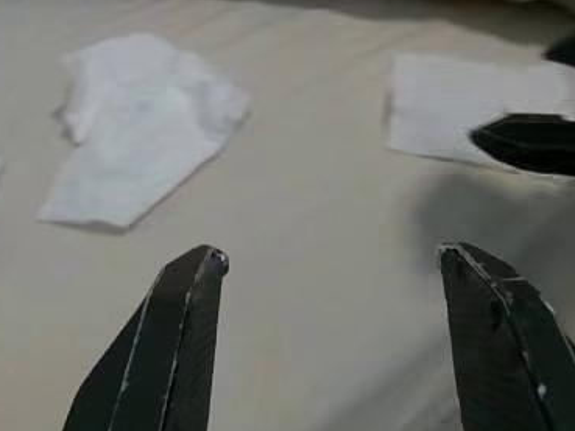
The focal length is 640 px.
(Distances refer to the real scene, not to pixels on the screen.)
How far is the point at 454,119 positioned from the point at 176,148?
0.157 metres

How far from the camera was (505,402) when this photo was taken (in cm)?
7.9

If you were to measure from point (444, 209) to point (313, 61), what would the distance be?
0.433 ft

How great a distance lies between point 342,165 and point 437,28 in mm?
147

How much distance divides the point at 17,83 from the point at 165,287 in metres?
0.341

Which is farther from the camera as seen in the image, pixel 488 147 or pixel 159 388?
pixel 488 147

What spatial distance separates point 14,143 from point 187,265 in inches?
11.43

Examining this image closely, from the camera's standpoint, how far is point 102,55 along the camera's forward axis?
375 millimetres

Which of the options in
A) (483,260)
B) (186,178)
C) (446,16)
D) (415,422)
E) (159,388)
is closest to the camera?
(159,388)

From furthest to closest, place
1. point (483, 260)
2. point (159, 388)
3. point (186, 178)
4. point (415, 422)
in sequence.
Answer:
point (186, 178), point (415, 422), point (483, 260), point (159, 388)

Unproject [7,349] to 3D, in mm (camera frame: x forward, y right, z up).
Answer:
(270, -120, -57)

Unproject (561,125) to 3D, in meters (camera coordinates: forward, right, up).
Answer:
(0.272, 0.119, 0.039)

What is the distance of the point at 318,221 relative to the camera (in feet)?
1.023

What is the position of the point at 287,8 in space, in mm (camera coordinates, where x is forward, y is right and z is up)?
(422, 0, 140)

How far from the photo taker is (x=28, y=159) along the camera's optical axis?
340mm

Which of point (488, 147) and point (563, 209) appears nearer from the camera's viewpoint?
point (488, 147)

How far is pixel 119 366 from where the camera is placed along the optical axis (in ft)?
0.250

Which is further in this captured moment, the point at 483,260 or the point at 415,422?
the point at 415,422

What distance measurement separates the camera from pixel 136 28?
41.0 cm

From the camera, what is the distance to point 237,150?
1.114 ft

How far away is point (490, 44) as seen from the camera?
41.1 centimetres

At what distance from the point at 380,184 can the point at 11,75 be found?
0.238 meters

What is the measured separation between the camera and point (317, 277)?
292mm
